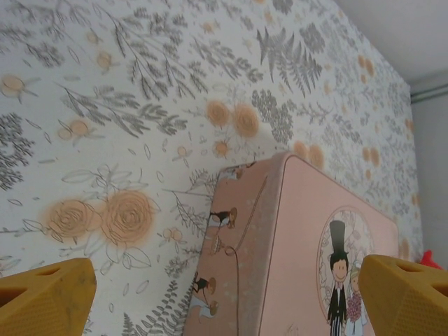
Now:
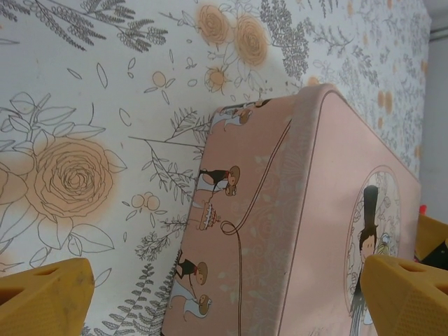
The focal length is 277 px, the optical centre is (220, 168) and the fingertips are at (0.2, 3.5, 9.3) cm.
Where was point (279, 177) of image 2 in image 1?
[261, 212]
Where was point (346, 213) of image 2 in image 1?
[314, 238]
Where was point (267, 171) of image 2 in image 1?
[254, 209]
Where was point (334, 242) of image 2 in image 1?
[304, 259]
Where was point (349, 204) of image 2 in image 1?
[316, 232]
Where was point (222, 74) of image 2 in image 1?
[225, 145]
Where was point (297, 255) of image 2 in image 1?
[273, 261]
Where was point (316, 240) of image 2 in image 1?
[288, 254]
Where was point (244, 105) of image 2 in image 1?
[239, 166]
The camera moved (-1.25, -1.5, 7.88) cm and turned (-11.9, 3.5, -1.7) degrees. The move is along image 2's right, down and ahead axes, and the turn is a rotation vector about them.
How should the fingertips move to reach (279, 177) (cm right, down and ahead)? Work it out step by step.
In image 1: (261, 212)
Lens distortion: small
With the camera's turn undone = (261, 212) rotated by (11.9, -3.5, 1.7) degrees = (243, 155)
Shift in x = 243 − 279 = -36 px
Pixels from centre = 243 − 220 = 23 px
Depth = (focal length × move right − pixels from centre × move ahead) ÷ shift = (277 × (-1.25) − 23 × 7.88) ÷ (-36) = (-346.25 − 181.24) ÷ (-36) = -527.49 ÷ (-36) = 14.7 cm
Right of the camera = (x − centre x) × depth ÷ focal length = (279 − 220) × 14.7 ÷ 277 = 3.1 cm
Down from the camera = (y − centre y) × depth ÷ focal length = (177 − 168) × 14.7 ÷ 277 = 0.5 cm
Offset = (right, down, depth) − fingertips = (3.1, 0.5, 14.7) − (0.2, 3.5, 9.3) = (2.9, -3.0, 5.4) cm
Would closing now pinch that exact spot? no
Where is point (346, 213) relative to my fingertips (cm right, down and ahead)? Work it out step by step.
In image 1: (314, 238)
Lens distortion: small
With the camera's turn undone = (314, 238) rotated by (11.9, -3.5, 1.7) degrees = (292, 181)
Shift in x = 292 − 346 = -54 px
Pixels from centre = 292 − 220 = 72 px
Depth = (focal length × move right − pixels from centre × move ahead) ÷ shift = (277 × (-1.25) − 72 × 7.88) ÷ (-54) = (-346.25 − 567.36) ÷ (-54) = -913.61 ÷ (-54) = 16.9 cm
Right of the camera = (x − centre x) × depth ÷ focal length = (346 − 220) × 16.9 ÷ 277 = 7.7 cm
Down from the camera = (y − centre y) × depth ÷ focal length = (213 − 168) × 16.9 ÷ 277 = 2.7 cm
Offset = (right, down, depth) − fingertips = (7.7, 2.7, 16.9) − (0.2, 3.5, 9.3) = (7.5, -0.8, 7.6) cm
Would closing now pinch that exact spot? no
